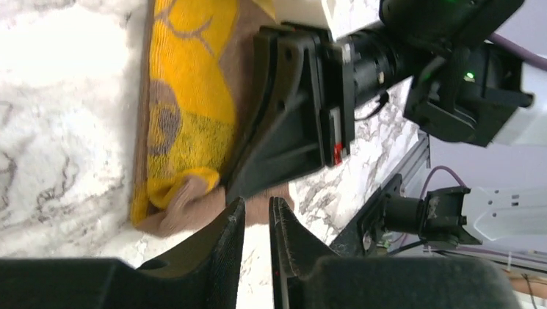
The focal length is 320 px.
[request] Find the difference in distance from the camera, the surface at (475, 60) versus the surface at (178, 190). [inches] Answer in JSON.
[reply] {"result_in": 1.4}
[request] Which is closer to the camera if you compare the surface at (40, 12) and the surface at (169, 6)? Answer in JSON.
[reply] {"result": "surface at (40, 12)"}
[request] Need the farther of the surface at (3, 128) and the surface at (81, 26) from the camera. Answer in JSON.
[reply] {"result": "surface at (81, 26)"}
[request] The surface at (40, 213) is how far from the camera in inches? Answer in JSON.
[reply] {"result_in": 6.4}
